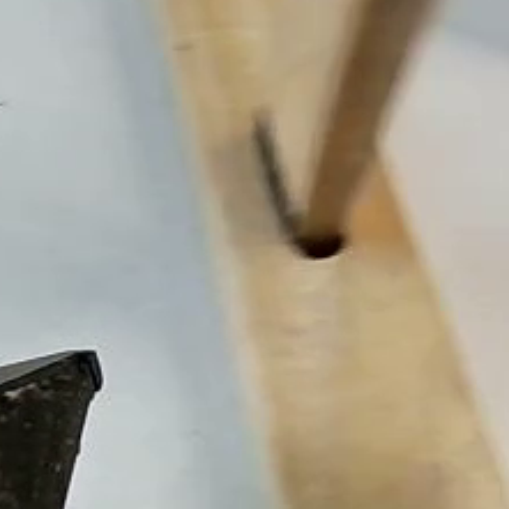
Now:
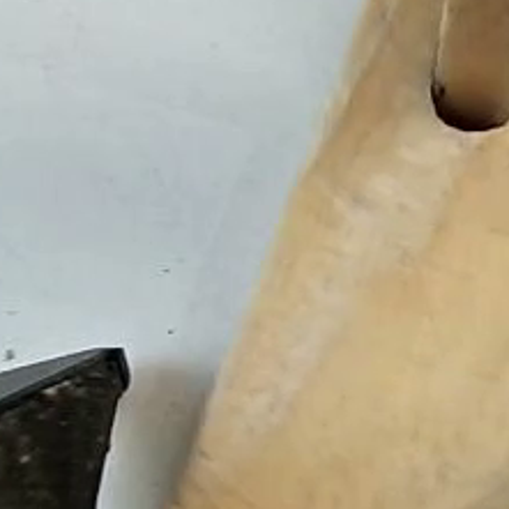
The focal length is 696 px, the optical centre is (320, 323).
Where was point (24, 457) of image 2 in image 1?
on the gripper
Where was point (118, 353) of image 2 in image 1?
on the gripper
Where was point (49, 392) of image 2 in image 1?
on the gripper
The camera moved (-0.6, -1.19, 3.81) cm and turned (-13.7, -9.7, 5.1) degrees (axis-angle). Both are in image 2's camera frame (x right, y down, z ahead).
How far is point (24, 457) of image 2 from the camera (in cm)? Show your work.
In image 1: it moves with the camera, so can't triangulate
Estimated depth ≈ 7.4 cm
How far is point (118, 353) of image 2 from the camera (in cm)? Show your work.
In image 1: it moves with the camera, so can't triangulate
Estimated depth ≈ 9.5 cm
